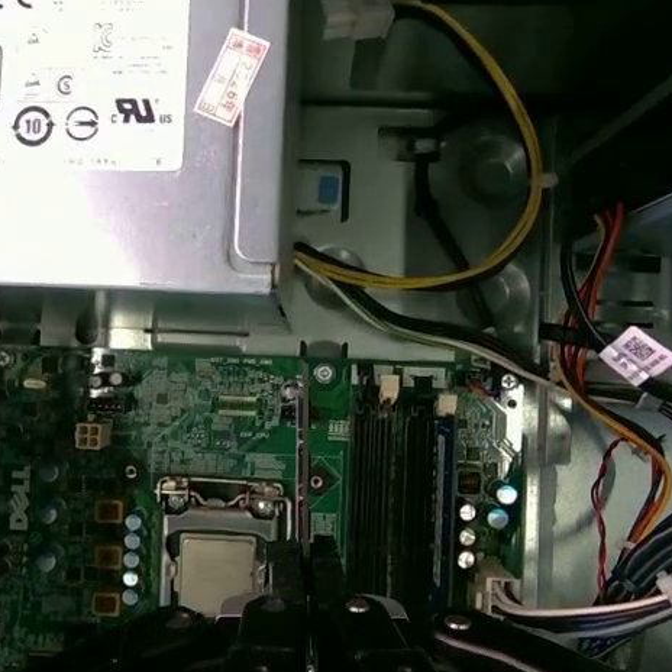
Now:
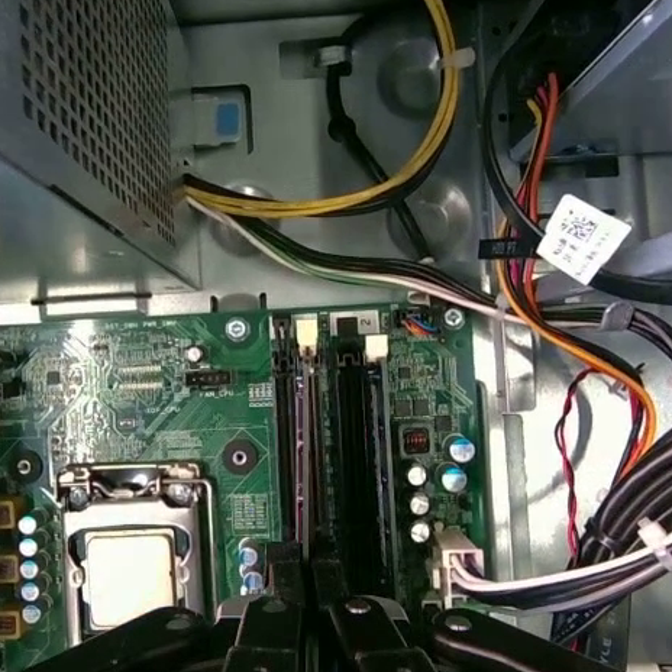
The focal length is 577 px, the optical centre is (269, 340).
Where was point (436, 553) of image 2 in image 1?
[478, 579]
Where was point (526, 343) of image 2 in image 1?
[566, 407]
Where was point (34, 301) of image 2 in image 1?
[146, 330]
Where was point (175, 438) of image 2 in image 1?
[263, 459]
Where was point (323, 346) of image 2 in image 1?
[400, 398]
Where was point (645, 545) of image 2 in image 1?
[661, 592]
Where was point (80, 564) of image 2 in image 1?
[174, 559]
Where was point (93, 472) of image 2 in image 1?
[190, 483]
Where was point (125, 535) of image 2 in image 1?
[214, 538]
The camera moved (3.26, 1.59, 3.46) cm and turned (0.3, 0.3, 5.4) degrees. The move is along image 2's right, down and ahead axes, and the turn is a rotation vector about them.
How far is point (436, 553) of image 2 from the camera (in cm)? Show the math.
Match in image 1: (478, 579)
Lens distortion: small
With the camera's turn undone = (478, 579) rotated by (-0.3, -0.3, -5.4) degrees = (497, 561)
Shift in x = 497 − 436 = 61 px
Pixels from centre = 497 − 269 = 228 px
Depth = (focal length × move right − pixels from centre × move ahead) ÷ shift = (577 × 3.26 − 228 × 3.46) ÷ 61 = (1881.02 − 788.88) ÷ 61 = 1092.14 ÷ 61 = 17.9 cm
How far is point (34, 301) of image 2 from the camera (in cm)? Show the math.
Match in image 1: (146, 330)
Lens distortion: small
With the camera's turn undone = (146, 330) rotated by (-0.3, -0.3, -5.4) degrees = (143, 345)
Shift in x = 143 − 34 = 109 px
Pixels from centre = 143 − 269 = -126 px
Depth = (focal length × move right − pixels from centre × move ahead) ÷ shift = (577 × 3.26 − (-126) × 3.46) ÷ 109 = (1881.02 − (-435.96)) ÷ 109 = 2316.98 ÷ 109 = 21.3 cm
